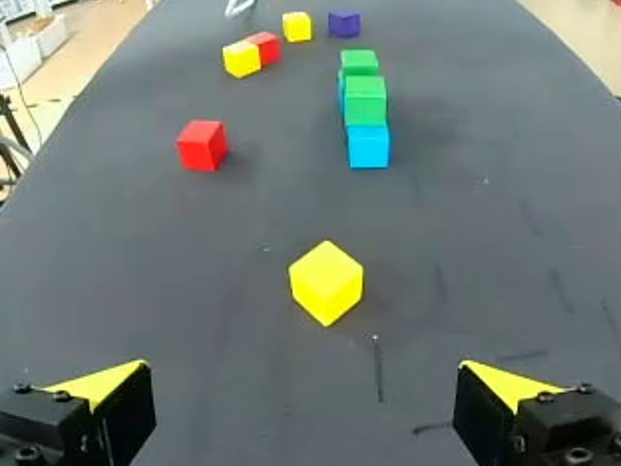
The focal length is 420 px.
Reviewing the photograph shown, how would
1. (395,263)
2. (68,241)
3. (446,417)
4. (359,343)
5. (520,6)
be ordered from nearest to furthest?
(446,417), (359,343), (395,263), (68,241), (520,6)

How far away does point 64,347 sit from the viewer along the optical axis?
0.238 metres

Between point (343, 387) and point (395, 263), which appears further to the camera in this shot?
point (395, 263)

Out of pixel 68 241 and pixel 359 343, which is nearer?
pixel 359 343

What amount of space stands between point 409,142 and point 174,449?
0.950ft

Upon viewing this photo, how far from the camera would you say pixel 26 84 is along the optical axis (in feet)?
7.783

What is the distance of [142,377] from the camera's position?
0.319ft

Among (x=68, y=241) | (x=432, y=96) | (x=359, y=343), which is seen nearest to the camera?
(x=359, y=343)

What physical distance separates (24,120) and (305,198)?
2.413 m

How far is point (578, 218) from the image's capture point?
0.900 ft

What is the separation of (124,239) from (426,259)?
0.719 feet

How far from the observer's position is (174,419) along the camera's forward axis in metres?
0.206

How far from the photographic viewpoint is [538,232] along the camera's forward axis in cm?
27.0

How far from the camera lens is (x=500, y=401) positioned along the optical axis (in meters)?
0.077

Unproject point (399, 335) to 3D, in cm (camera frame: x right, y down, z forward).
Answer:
(5.0, 5.9, 23.1)

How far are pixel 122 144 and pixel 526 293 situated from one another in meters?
0.376

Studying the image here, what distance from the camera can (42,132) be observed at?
6.089ft

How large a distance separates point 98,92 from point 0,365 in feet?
1.214

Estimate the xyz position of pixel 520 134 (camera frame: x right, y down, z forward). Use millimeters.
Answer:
(192, -90, 344)

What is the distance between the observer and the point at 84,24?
3042 mm

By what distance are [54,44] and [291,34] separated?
3241 mm

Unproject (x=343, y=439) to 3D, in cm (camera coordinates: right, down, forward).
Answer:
(1.6, 10.5, 19.5)

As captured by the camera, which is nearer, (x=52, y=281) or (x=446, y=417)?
(x=446, y=417)
